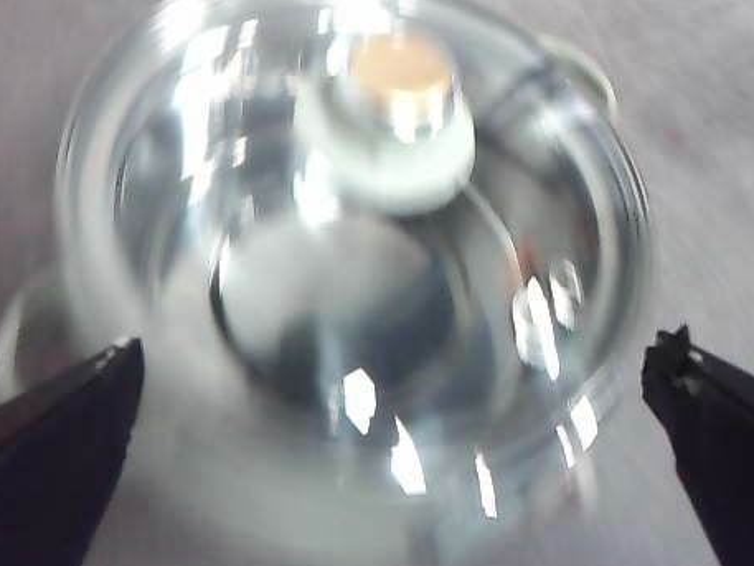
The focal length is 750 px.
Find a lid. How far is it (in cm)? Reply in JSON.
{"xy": [304, 297], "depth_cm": 39.8}
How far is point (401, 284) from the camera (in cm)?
41.6
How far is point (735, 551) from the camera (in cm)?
10.7
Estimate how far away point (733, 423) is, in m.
0.105
